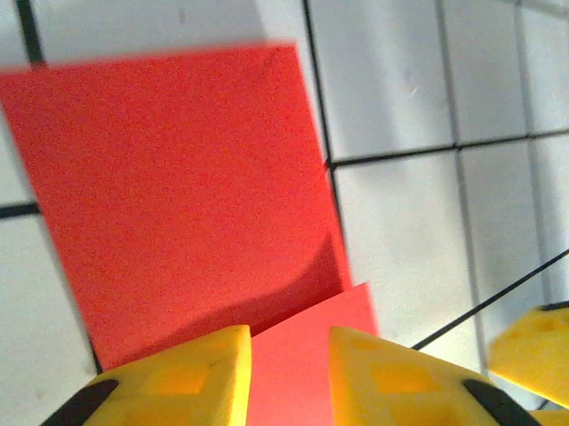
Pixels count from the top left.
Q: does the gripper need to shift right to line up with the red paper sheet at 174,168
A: No.
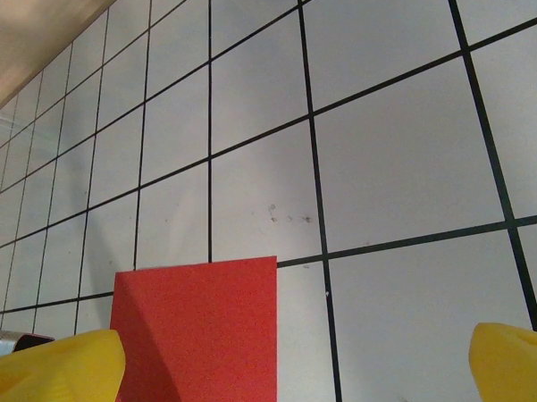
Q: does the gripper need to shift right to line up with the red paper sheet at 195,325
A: No.
